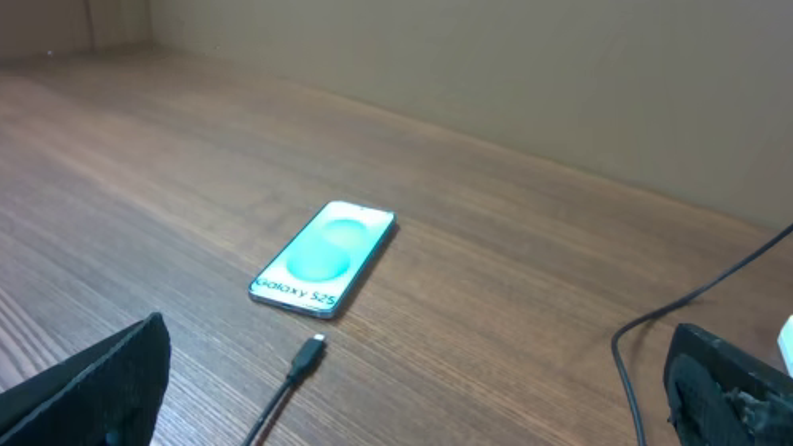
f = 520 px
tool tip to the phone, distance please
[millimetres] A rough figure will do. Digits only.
302
